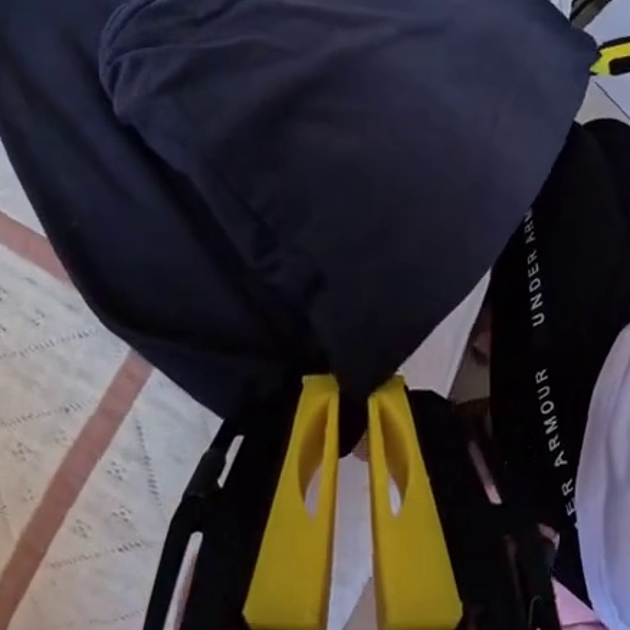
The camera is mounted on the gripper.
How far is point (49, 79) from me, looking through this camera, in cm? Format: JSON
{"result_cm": 17.9}
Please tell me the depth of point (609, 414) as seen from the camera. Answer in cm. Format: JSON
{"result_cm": 25.6}
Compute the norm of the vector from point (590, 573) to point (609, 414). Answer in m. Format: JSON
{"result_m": 0.125}
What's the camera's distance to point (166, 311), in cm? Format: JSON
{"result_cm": 16.0}
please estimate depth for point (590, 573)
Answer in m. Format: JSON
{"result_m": 0.218}
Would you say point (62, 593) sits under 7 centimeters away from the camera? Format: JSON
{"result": false}
